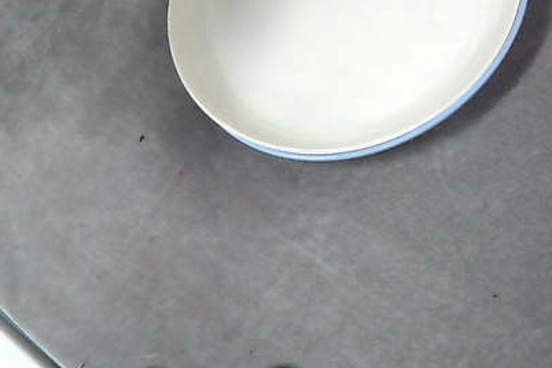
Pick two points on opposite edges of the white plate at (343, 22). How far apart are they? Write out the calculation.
True span ≈ 20.4 cm
Edge pixels: (168, 36), (515, 36)
Span in pixels = 515 - 168 = 347 px
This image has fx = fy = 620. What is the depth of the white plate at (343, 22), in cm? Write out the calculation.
Depth = focal length * true span / span in pixels = 620 * 20.4 / 347 = 36.4 cm
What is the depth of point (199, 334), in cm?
36.6
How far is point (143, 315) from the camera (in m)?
0.383
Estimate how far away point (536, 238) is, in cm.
30.9
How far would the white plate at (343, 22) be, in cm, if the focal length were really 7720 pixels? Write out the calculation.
Depth = focal length * true span / span in pixels = 7720 * 20.4 / 347 = 453.9 cm
